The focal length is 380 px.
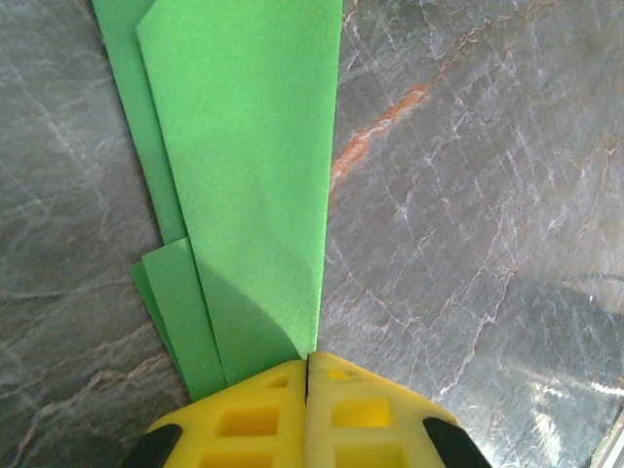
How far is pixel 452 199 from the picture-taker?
0.13 meters

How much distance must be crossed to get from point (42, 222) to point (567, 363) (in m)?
0.21

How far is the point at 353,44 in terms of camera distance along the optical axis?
0.348 feet

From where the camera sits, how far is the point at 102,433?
0.230 feet

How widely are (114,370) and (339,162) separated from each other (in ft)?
0.23

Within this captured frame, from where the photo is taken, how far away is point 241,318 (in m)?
0.08

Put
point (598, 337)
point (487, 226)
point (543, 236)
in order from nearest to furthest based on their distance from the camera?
point (487, 226) → point (543, 236) → point (598, 337)

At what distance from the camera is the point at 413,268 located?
119 mm

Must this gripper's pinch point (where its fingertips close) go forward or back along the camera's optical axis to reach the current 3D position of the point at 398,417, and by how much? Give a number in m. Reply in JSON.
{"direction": "back", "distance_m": 0.028}

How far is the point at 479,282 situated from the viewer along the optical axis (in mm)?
139

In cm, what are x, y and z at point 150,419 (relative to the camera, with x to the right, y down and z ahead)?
(-3.1, 3.6, 7.5)

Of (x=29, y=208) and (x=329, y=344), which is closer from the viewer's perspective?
(x=29, y=208)

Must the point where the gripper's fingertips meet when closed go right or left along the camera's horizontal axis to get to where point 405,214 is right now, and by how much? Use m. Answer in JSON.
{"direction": "right", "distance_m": 0.029}

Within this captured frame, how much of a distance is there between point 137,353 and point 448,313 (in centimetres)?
9.8

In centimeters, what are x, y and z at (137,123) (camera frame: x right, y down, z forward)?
(-3.3, -2.2, 7.4)

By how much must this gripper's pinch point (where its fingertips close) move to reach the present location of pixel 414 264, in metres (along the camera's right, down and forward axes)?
(0.032, -0.025, 0.026)

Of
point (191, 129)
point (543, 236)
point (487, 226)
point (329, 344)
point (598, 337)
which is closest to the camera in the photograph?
point (191, 129)

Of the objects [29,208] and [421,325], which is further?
[421,325]

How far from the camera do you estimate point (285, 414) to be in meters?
0.07

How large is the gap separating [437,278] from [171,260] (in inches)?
3.38

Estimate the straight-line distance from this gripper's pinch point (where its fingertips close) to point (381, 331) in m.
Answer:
0.03

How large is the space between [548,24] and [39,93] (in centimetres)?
20.3

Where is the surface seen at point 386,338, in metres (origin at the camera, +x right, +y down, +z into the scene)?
(0.023, 0.030, 0.112)

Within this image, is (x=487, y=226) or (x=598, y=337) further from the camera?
(x=598, y=337)

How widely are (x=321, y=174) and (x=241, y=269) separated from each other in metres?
0.03

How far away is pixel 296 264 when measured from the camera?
92 millimetres

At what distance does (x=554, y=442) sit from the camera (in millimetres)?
171
